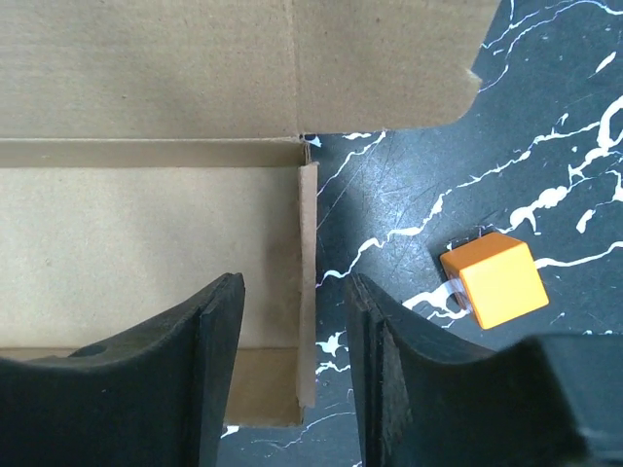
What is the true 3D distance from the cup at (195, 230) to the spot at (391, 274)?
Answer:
no cup visible
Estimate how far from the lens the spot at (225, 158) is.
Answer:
~16.5 centimetres
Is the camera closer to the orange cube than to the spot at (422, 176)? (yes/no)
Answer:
yes
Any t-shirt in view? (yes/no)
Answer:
no
